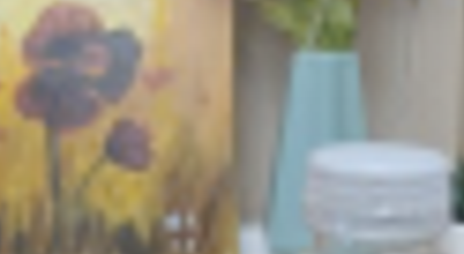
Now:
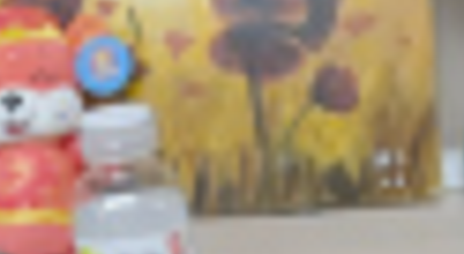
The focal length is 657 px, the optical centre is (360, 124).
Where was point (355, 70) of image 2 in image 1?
[151, 127]
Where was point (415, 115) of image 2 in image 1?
[209, 178]
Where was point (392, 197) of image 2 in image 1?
out of view
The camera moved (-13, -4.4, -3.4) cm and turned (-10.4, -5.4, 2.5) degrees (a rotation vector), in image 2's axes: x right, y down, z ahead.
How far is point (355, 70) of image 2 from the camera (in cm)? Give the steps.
Same point in image 1: (151, 127)
Lens distortion: too large to triangulate
Depth by eye ≈ 61.0 cm
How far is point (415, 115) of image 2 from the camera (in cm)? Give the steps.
Same point in image 1: (209, 178)
Lens distortion: small
Corrected for the turn = (209, 178) rotated by (10.4, 5.4, -2.5) degrees = (273, 64)
Parallax in x = 273 - 415 = -142 px
Pixels from centre = 273 - 360 = -87 px
Depth = (focal length * move right - pixels from centre * move ahead) / parallax = (657 * (-13) - (-87) * (-3.4)) / (-142) = (-8541 - 295.8) / (-142) = -8836.8 / (-142) = 62.2 cm
